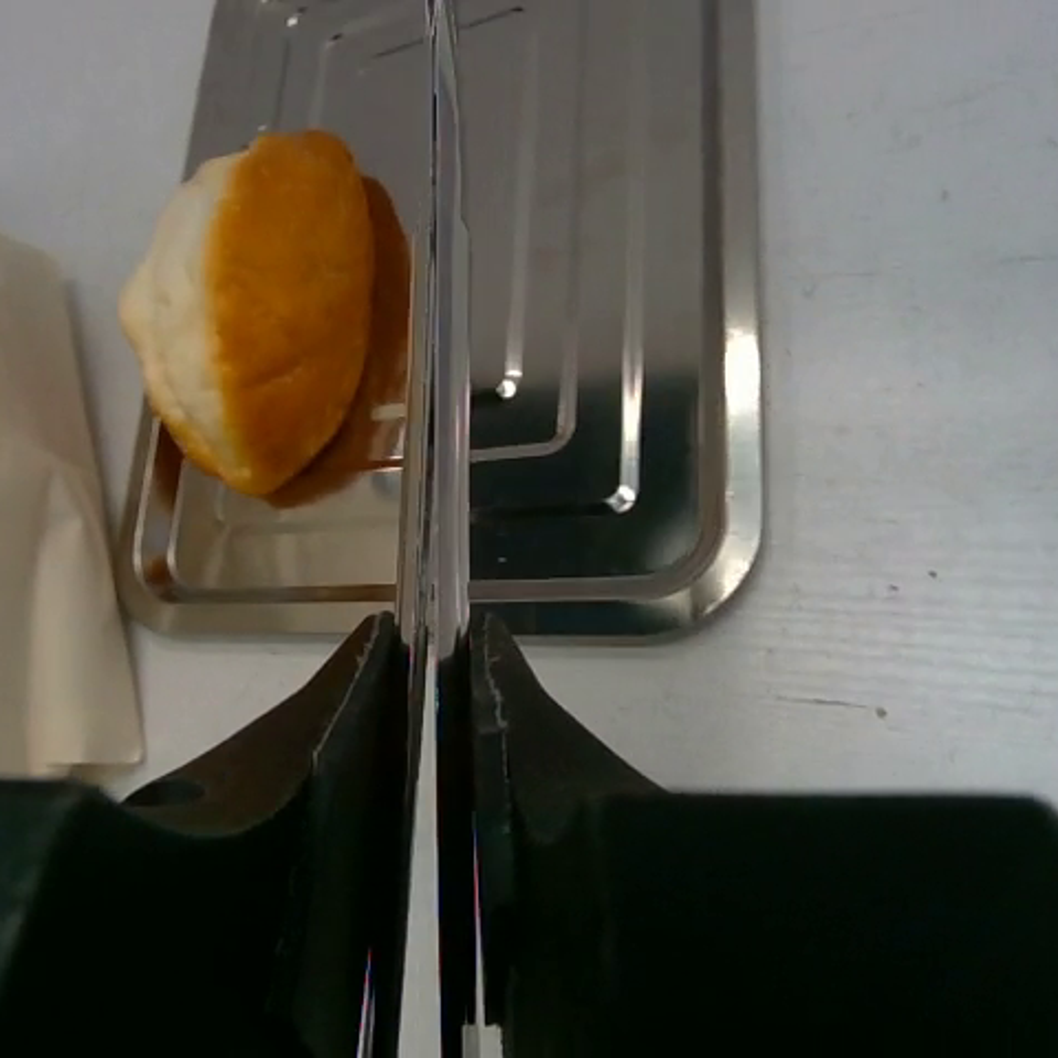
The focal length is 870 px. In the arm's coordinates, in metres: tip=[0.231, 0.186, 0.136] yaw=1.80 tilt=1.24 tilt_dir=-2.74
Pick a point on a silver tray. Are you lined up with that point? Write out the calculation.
Silver tray: pixel (609, 109)
Going straight down, the gripper lands at: (632, 718)
Error right in the picture: about 0.005 m, ignoring height (the point only appears left of the landing spot because of the viewpoint)
Error up in the picture: about 0.220 m
Picture right, in the arm's axes = (cos(yaw), sin(yaw)) = (cos(1.80), sin(1.80)) = (-0.227, 0.974)
Picture up, in the arm's axes = (-sin(yaw), cos(yaw)) = (-0.974, -0.227)
Move = error right * picture right + error up * picture up = 0.005 * (-0.227, 0.974) + 0.220 * (-0.974, -0.227) = (-0.215, -0.045) m
Goal = tip + move = (0.231, 0.186) + (-0.215, -0.045) = (0.016, 0.141) m
Distance to move = sqrt((-0.215)^2 + (-0.045)^2) = 0.220 m
Lined up (within 0.02 m)? 0.220 >= 0.02, so no
